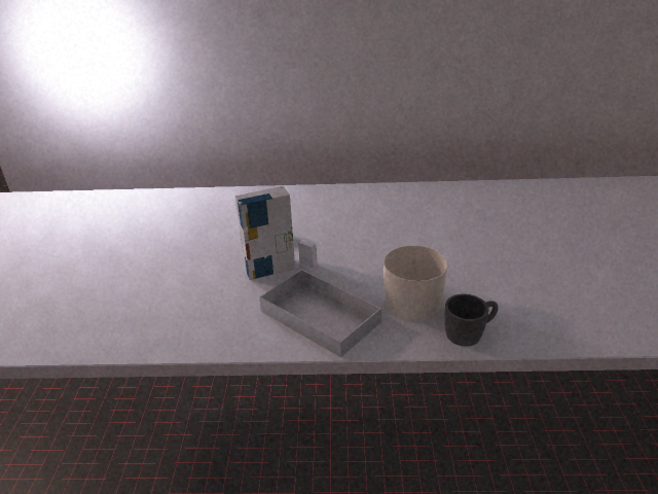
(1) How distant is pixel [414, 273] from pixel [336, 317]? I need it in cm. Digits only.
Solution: 17.7
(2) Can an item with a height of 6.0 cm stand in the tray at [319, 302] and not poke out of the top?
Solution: No.
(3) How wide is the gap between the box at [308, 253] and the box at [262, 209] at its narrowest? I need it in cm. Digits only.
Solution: 1.5
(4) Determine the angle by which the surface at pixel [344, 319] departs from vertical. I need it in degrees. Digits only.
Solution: 90
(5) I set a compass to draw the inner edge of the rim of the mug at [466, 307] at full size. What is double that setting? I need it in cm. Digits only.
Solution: 6.2
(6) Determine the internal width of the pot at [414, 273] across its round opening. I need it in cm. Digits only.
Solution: 10.8
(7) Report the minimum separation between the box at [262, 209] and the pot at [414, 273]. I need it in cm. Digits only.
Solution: 19.8
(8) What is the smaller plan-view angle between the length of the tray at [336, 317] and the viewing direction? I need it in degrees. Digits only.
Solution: 48
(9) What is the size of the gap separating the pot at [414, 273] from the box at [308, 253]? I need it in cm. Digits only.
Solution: 16.8
